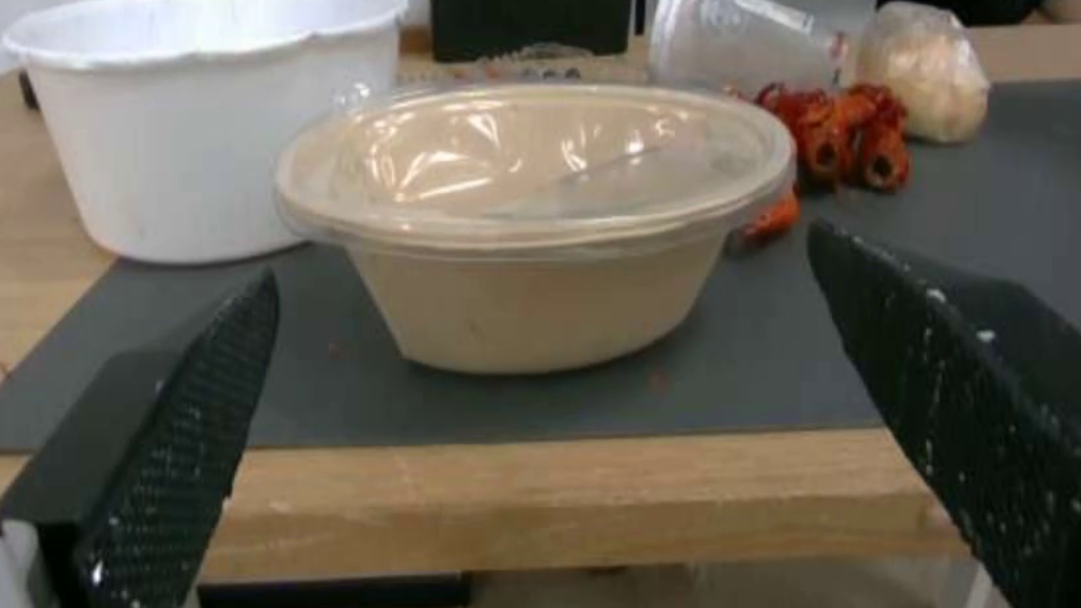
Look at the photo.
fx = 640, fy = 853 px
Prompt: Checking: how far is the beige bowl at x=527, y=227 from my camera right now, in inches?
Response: 8 in.

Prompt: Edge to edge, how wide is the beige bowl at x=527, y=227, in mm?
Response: 145 mm.

